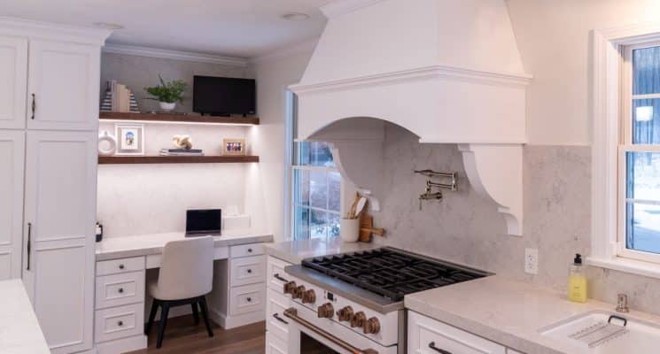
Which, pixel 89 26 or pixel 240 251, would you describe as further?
pixel 240 251

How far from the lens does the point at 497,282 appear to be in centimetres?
227

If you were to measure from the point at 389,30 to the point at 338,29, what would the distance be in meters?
0.42

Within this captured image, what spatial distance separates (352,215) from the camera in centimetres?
324

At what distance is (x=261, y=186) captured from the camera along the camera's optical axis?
4609mm

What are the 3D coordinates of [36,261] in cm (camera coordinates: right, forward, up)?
(-202, 338, -58)

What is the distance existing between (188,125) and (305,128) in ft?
6.76

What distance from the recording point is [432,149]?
2723 millimetres

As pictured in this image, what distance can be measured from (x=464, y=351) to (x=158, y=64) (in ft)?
12.1

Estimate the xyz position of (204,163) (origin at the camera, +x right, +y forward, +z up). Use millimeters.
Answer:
(-1158, 4512, 126)

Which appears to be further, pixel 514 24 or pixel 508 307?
pixel 514 24

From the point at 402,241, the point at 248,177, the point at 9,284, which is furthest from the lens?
the point at 248,177

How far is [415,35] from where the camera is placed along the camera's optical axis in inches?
85.2

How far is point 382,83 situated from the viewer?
89.4 inches

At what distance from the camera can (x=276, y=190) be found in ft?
14.4

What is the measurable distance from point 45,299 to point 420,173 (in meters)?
2.70

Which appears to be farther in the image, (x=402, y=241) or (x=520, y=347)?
(x=402, y=241)

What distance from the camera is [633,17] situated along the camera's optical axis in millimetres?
1900

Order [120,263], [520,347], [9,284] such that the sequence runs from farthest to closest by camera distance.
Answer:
[120,263] → [9,284] → [520,347]

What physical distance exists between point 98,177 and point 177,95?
963mm

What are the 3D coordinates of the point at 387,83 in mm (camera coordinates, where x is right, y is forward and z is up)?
(264, 2244, 428)

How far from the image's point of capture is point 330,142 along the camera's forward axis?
292 centimetres

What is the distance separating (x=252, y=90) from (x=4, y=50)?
1.99 m
